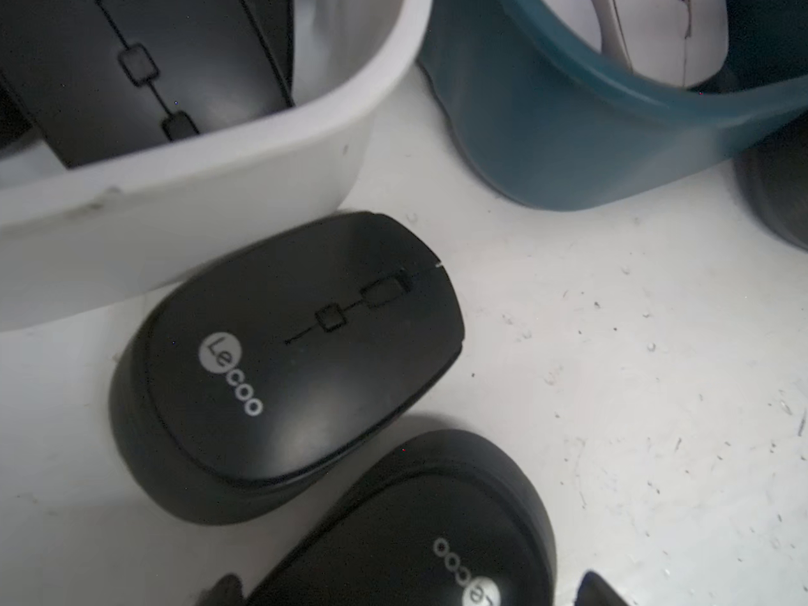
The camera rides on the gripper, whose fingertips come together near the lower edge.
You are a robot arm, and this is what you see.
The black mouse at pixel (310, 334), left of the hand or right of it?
Left

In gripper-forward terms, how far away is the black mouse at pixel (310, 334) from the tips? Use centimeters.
3.3 cm

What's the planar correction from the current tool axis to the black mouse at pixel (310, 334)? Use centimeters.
Left by 2.4 cm / up by 4.4 cm

